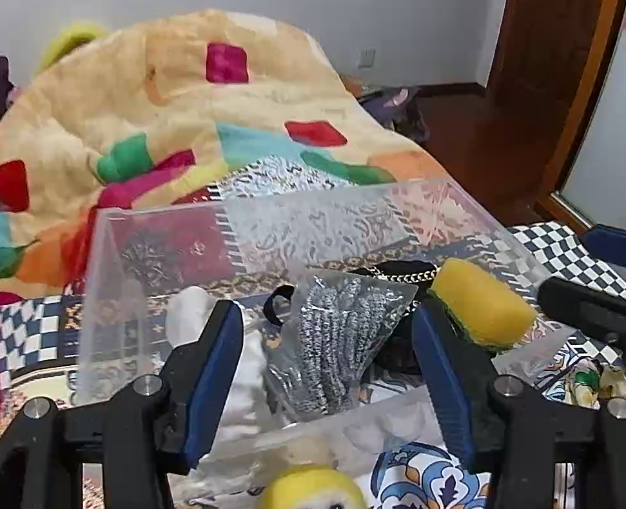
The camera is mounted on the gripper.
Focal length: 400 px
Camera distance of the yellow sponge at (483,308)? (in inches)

7.9 in.

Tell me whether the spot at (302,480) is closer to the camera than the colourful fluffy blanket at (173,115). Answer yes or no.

Yes.

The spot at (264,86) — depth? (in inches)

26.5 in.

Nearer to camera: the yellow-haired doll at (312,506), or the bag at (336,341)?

The yellow-haired doll.

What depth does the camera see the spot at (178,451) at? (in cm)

6.7 cm.

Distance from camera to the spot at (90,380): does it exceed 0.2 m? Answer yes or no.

No.

